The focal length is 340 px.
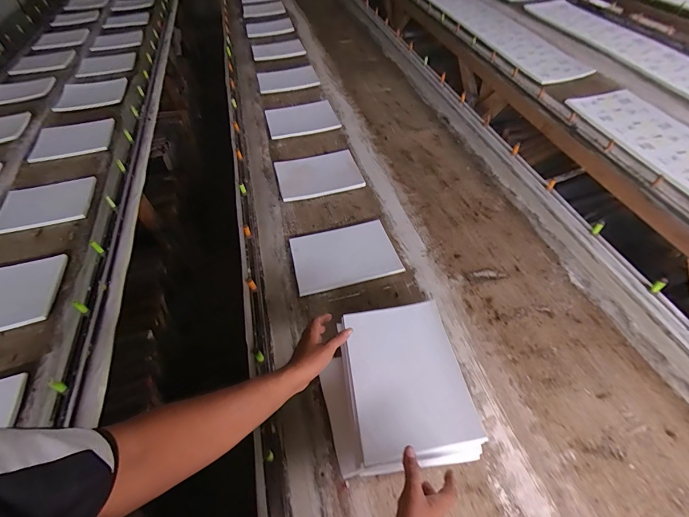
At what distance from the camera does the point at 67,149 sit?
1164 millimetres

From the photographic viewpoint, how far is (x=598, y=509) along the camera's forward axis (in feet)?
1.82

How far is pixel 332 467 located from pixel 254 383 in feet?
0.77

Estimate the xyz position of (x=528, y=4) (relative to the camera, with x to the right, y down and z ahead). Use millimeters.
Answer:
(1044, -1440, 1950)

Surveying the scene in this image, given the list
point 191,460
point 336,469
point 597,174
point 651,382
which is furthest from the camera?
point 597,174

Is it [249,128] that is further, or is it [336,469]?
[249,128]

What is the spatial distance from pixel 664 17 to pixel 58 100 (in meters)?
2.73

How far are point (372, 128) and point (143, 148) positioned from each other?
80.1 cm

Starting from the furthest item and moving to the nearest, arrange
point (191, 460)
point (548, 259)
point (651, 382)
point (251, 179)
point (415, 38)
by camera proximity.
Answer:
point (415, 38) → point (251, 179) → point (548, 259) → point (651, 382) → point (191, 460)

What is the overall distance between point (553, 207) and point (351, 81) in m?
0.97

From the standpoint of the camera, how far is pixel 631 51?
1.56 meters

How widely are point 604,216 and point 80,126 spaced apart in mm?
2128

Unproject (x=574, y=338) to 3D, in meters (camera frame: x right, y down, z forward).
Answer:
(0.494, 0.172, 0.737)

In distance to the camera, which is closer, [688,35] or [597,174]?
[597,174]

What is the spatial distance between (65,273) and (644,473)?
1.28 meters

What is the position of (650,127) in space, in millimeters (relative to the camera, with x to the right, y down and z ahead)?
(1082, -463, 1214)

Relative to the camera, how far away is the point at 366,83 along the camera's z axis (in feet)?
4.79

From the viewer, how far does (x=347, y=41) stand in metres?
1.75

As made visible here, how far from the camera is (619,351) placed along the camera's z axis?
0.71 m

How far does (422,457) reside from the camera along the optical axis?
0.57m

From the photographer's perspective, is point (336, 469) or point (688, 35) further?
point (688, 35)

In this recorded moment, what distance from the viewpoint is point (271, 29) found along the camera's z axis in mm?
1832

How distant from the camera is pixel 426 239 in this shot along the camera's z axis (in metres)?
0.94
